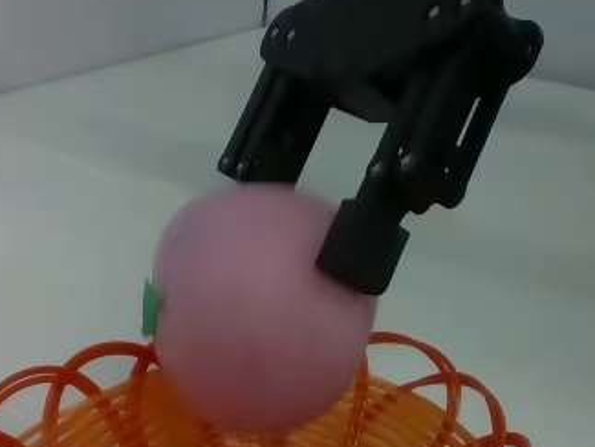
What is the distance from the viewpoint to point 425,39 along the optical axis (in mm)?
243

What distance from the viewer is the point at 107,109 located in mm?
624

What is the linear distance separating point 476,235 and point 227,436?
0.765 ft

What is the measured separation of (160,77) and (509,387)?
1.275ft

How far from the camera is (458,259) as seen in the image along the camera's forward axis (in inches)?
18.73

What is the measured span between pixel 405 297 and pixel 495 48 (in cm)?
20.1

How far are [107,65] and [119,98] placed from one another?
6.0 cm

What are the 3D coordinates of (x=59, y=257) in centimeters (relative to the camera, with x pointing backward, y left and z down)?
(-43.5, 9.3, 1.3)

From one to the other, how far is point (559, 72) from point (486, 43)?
0.58 m

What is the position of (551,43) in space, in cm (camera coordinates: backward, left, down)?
(-79.4, -17.8, -12.6)

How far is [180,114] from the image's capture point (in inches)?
24.72

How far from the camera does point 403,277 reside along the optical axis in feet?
1.48

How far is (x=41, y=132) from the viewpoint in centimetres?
57.3

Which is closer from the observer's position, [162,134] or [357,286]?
[357,286]

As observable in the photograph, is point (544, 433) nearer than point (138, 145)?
Yes

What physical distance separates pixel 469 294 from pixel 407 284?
0.081 ft

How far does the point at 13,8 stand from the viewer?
60.8cm

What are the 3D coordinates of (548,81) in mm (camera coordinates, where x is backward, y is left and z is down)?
(-802, -178, -100)

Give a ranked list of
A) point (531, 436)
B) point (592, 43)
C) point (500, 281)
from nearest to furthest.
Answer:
point (531, 436), point (500, 281), point (592, 43)

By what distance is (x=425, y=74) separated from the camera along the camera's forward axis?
244 mm

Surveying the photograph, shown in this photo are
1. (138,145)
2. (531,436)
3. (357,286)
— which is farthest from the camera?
(138,145)

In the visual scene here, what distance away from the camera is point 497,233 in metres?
0.51
